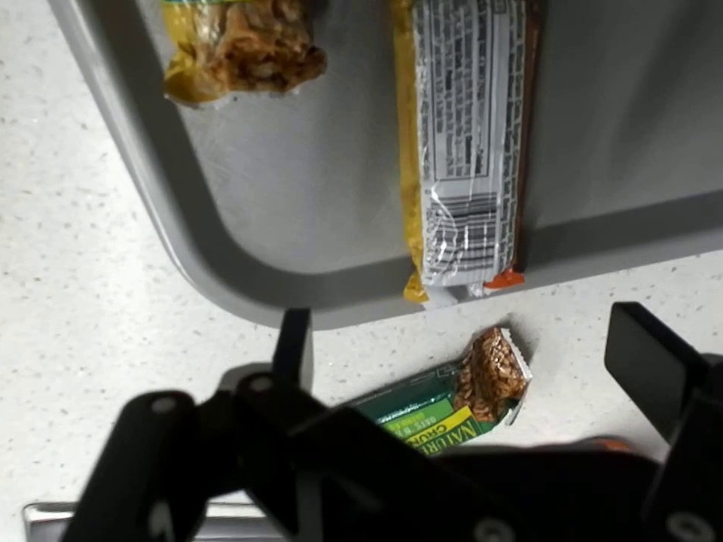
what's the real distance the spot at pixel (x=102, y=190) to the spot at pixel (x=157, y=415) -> 13.8 cm
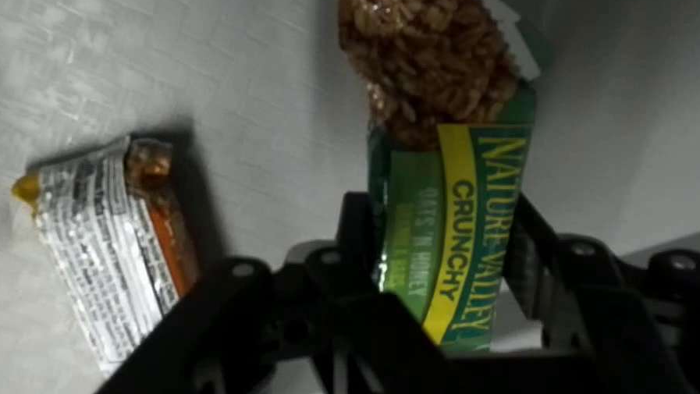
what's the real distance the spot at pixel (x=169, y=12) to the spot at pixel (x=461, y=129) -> 9.2 cm
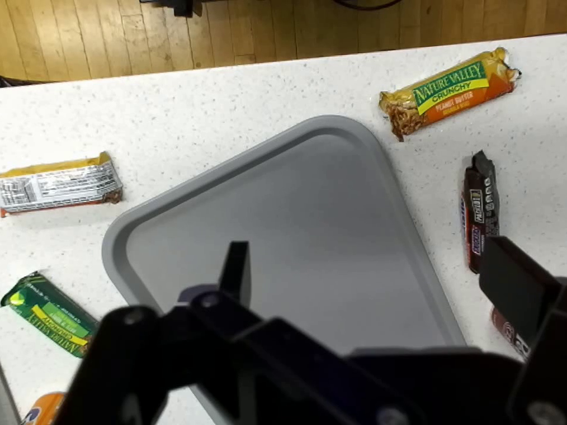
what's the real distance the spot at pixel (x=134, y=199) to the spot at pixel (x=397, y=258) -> 28.4 cm
